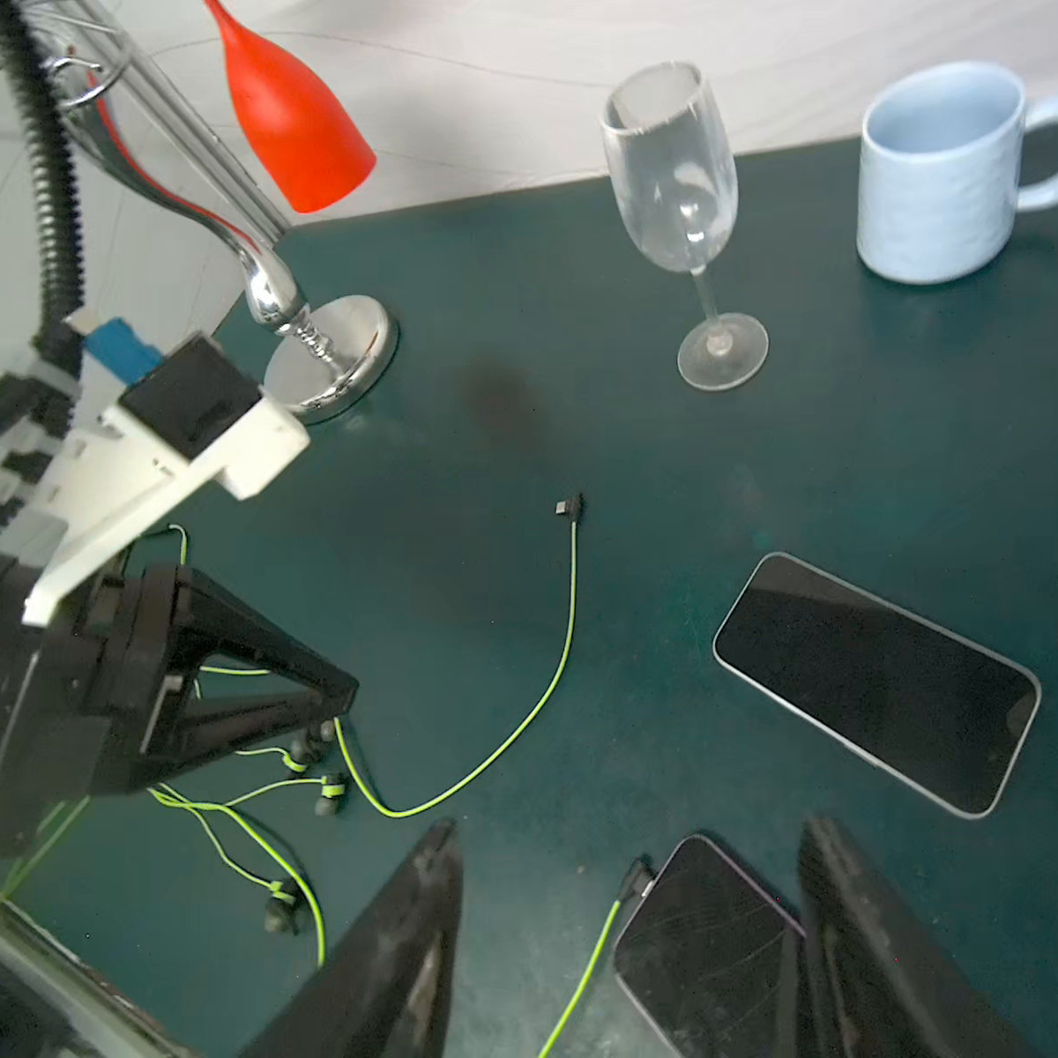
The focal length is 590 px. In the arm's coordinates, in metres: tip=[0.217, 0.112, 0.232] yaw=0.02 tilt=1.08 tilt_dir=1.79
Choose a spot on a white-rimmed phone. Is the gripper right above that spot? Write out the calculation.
White-rimmed phone: at (923, 699)
Going straight down, the gripper lands at: (786, 909)
Gap right in the image ≈ 0.078 m
Gap up in the image ≈ 0.081 m
Image right, in the arm's axes = (cos(yaw), sin(yaw)) = (cos(0.02), sin(0.02)) = (1.000, 0.020)
Image up, in the arm's axes = (-sin(yaw), cos(yaw)) = (-0.020, 1.000)
Move = gap right * image right + gap up * image up = 0.078 * (1.000, 0.020) + 0.081 * (-0.020, 1.000) = (0.076, 0.083) m
New position = tip + move = (0.217, 0.112) + (0.076, 0.083) = (0.293, 0.195) m
Length of the move = sqrt(0.076^2 + 0.083^2) = 0.113 m
Lined up (within 0.02 m)? 0.113 >= 0.02, so no
